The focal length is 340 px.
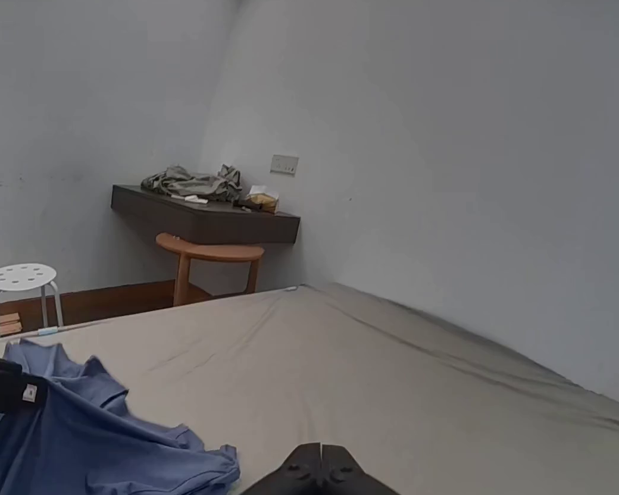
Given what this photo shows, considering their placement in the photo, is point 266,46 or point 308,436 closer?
point 308,436

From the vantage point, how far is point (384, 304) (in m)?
1.35

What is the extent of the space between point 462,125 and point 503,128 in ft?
0.54

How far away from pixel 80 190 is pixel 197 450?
1.77 metres

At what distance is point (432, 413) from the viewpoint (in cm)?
64.0

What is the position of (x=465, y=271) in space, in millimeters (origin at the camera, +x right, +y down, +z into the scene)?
(607, 76, 1228)

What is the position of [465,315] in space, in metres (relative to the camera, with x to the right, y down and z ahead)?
(0.614, 0.250, 1.223)

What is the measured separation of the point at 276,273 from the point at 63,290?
127.8 cm

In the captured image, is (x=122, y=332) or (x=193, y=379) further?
(x=122, y=332)

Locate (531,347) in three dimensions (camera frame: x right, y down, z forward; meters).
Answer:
(0.840, 0.346, 1.055)

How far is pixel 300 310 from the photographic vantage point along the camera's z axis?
1104mm

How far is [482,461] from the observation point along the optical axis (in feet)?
1.63

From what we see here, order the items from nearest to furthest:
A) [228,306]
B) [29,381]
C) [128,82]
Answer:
[29,381] < [228,306] < [128,82]

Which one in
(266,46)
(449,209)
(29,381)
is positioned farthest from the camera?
(266,46)

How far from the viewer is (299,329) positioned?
0.95m

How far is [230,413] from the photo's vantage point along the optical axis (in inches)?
20.82

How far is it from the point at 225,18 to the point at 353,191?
1.61 metres

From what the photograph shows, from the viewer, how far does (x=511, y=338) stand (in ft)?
3.62

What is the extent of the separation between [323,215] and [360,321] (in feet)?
2.17

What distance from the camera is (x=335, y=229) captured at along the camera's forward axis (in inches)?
62.55

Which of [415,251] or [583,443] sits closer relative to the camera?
[583,443]

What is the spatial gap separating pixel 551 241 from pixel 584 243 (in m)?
0.13

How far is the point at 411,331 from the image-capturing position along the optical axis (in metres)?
1.10
